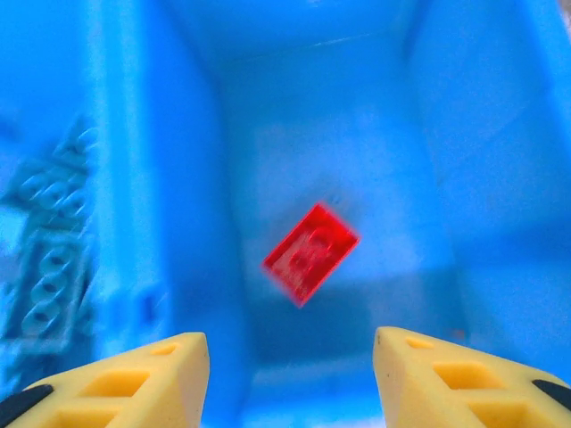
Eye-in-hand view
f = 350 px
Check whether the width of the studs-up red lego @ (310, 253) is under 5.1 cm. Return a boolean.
True

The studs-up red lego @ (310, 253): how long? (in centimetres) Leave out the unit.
5.1

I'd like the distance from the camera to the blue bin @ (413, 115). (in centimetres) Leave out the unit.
21.9

